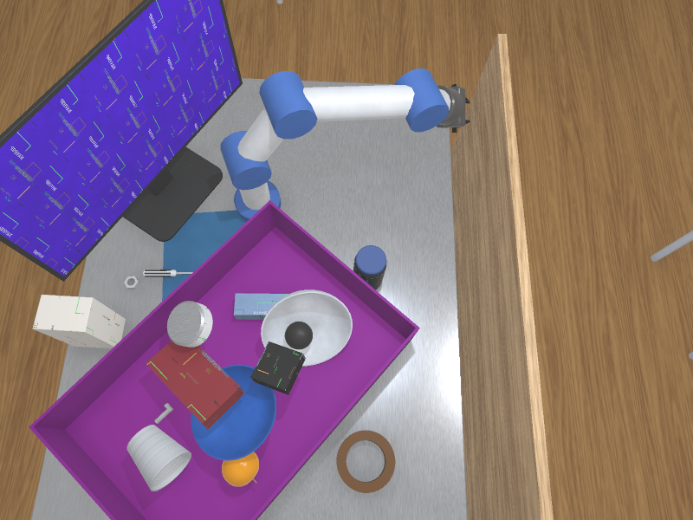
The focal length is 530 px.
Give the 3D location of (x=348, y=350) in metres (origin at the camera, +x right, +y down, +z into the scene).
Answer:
(0.005, 0.189, 1.106)

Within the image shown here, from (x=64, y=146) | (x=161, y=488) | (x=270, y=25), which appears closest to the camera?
(x=64, y=146)

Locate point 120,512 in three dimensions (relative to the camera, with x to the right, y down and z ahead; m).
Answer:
(-0.393, 0.440, 0.921)

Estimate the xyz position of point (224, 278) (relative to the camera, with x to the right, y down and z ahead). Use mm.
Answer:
(-265, 41, 1153)

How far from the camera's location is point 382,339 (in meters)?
1.116

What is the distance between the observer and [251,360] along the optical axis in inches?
43.07

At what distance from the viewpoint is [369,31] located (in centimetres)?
237.2

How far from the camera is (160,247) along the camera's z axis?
3.861ft

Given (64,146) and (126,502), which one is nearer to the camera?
(64,146)

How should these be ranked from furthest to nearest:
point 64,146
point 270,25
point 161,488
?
1. point 270,25
2. point 161,488
3. point 64,146

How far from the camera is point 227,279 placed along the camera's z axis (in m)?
1.152

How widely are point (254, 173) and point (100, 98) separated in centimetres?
28.6

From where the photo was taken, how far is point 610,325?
193.5 centimetres

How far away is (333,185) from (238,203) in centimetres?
22.6

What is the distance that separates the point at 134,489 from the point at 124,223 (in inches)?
22.09

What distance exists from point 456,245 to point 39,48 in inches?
79.41

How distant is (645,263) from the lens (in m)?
2.022

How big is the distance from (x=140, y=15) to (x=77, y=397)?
0.686 meters

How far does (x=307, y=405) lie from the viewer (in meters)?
1.066

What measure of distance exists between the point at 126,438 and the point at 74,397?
13.2 centimetres

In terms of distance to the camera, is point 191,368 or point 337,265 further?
point 337,265

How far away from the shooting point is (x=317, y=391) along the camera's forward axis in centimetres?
107.6
